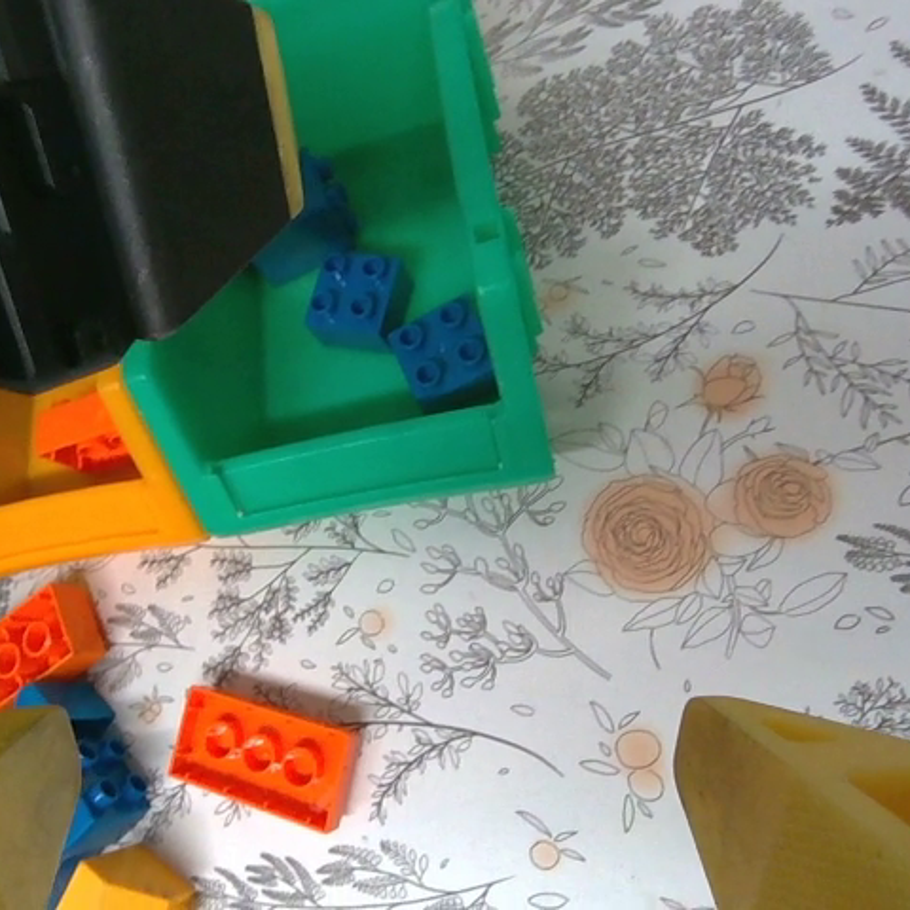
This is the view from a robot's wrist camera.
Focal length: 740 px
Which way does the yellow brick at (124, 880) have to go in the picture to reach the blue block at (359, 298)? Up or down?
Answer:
up
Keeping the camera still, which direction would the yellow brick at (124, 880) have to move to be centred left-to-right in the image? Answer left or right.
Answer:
right
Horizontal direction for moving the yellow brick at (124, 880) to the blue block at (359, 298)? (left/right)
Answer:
right
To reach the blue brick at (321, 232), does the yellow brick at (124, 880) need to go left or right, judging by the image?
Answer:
right
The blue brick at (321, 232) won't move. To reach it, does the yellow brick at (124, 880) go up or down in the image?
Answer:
up
